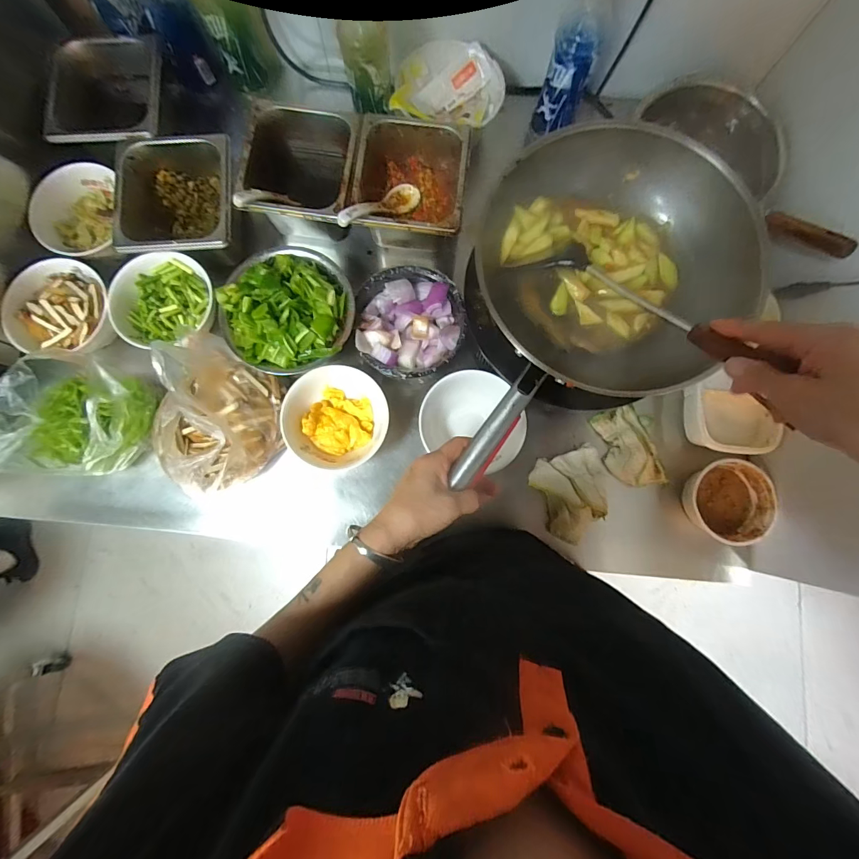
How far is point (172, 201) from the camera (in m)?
0.55
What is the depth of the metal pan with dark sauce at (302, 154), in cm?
60.5
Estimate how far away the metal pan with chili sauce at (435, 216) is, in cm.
61.7
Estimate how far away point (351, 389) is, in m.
0.54
